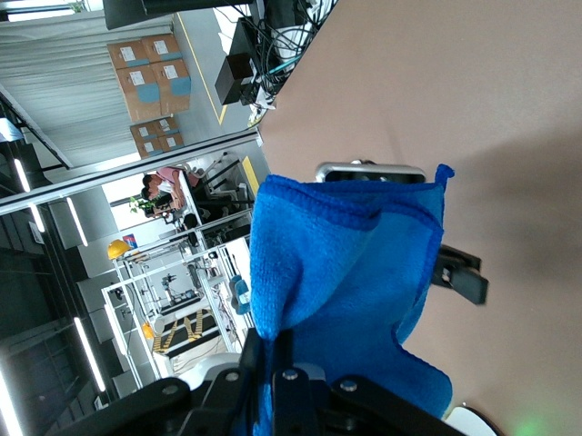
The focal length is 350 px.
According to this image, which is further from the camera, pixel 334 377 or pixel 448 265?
pixel 448 265

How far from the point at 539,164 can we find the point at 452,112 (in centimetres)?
16.2

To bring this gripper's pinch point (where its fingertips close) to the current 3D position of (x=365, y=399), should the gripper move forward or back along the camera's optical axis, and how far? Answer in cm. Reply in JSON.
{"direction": "back", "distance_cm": 6.1}

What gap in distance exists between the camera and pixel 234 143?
4.829 feet

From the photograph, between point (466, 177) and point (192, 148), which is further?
point (192, 148)

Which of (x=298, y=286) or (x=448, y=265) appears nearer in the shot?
(x=298, y=286)

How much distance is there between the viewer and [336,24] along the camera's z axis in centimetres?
77.6

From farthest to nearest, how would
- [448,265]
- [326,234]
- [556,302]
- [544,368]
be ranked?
1. [544,368]
2. [556,302]
3. [448,265]
4. [326,234]

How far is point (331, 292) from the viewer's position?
150 millimetres

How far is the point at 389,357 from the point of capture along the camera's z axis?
16.7 cm

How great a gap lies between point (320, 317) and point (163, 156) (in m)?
1.432

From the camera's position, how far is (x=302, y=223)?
5.69 inches

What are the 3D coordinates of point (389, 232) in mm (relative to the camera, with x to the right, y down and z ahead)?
(45, 6, 163)

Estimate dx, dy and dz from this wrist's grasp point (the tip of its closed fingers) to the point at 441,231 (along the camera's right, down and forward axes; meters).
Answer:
(0.082, -0.054, 0.004)

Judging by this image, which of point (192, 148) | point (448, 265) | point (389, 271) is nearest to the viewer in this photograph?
point (389, 271)

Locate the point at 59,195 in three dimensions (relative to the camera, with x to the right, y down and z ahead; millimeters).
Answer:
(-920, -94, 1374)

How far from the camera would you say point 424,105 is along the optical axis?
629mm

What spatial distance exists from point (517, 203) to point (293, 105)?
2.382 ft

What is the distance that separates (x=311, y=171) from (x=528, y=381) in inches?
29.79

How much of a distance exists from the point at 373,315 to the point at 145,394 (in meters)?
0.103

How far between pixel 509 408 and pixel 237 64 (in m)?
1.181

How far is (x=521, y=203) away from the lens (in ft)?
1.712

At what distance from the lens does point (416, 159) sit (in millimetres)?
688

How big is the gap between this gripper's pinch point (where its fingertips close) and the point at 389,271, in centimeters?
6.7

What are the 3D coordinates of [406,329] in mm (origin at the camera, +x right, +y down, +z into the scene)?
(62, 61, 193)

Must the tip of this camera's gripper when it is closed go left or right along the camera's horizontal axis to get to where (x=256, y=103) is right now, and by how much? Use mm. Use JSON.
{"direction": "left", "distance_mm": 117}

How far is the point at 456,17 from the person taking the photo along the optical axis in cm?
51.9
